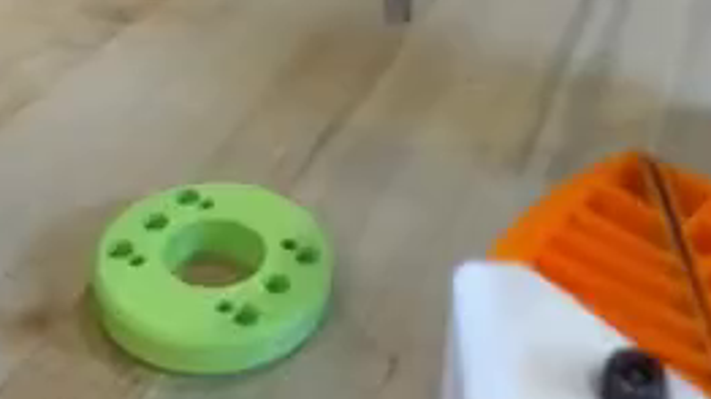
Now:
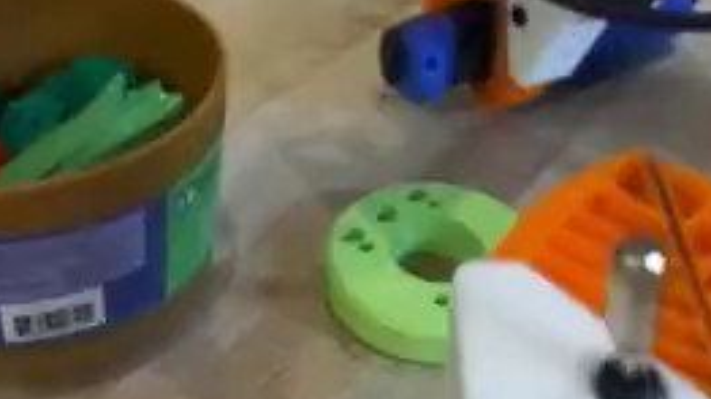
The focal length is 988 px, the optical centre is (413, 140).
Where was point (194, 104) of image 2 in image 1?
out of view
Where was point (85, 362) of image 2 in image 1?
out of view
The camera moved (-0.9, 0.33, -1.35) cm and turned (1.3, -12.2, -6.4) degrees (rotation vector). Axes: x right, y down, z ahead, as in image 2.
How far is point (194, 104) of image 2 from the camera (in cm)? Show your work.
In image 1: out of view, so can't triangulate
Depth ≈ 38.5 cm
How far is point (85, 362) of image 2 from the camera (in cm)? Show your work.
In image 1: out of view, so can't triangulate
Depth ≈ 34.2 cm
